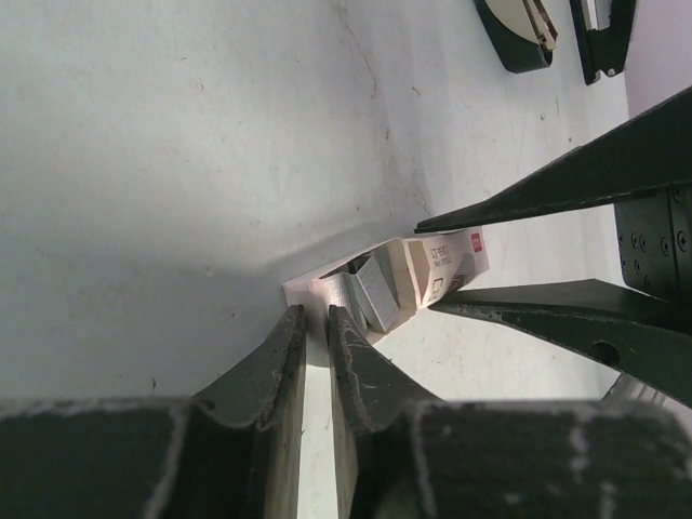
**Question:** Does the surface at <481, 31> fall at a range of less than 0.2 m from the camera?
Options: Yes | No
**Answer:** No

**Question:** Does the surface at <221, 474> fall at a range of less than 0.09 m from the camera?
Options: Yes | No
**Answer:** Yes

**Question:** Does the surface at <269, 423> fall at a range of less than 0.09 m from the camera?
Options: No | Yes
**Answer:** Yes

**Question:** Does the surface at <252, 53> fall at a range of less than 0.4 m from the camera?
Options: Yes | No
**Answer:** Yes

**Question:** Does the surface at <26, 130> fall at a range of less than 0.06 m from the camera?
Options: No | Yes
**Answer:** No

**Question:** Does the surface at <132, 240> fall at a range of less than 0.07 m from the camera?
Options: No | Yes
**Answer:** No

